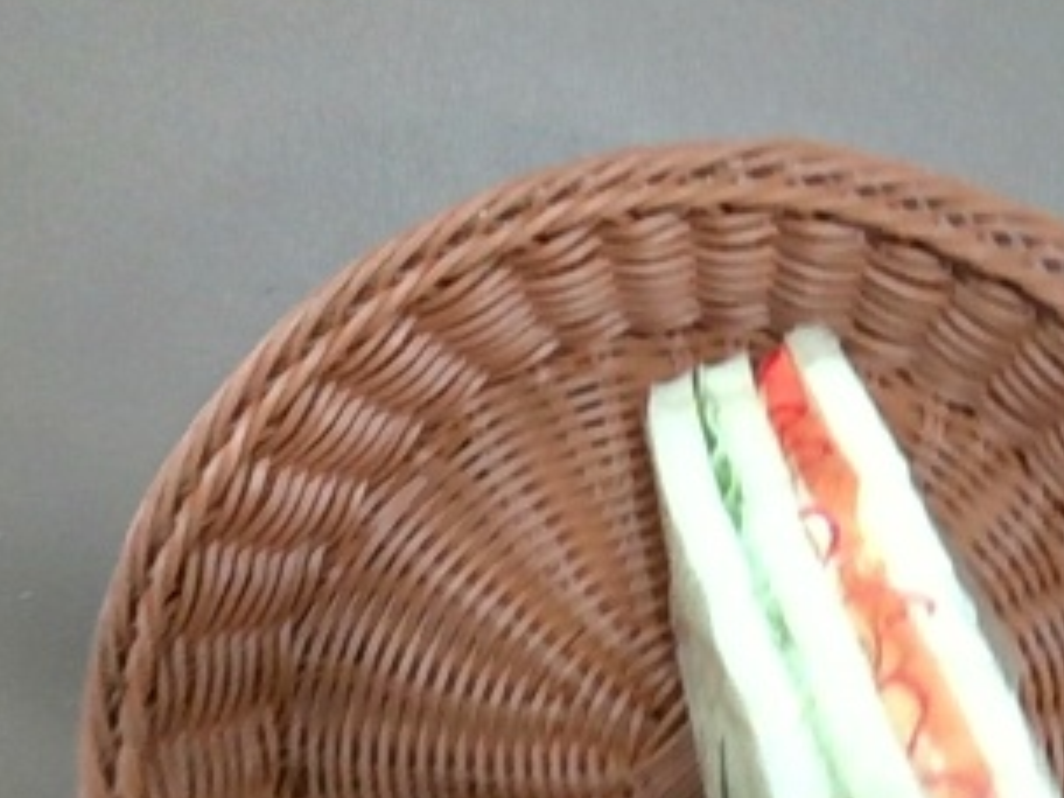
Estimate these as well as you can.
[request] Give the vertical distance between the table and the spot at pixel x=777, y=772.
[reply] approx. 11.2 centimeters
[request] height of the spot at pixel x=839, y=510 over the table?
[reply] approx. 7.5 centimeters
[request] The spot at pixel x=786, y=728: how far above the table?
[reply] approx. 10.5 centimeters
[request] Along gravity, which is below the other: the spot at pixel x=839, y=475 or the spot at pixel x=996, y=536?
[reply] the spot at pixel x=996, y=536
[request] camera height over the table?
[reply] approx. 35.6 centimeters
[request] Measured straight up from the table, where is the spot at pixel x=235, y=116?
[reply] approx. 0.0 centimeters
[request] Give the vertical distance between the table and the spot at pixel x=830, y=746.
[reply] approx. 11.0 centimeters
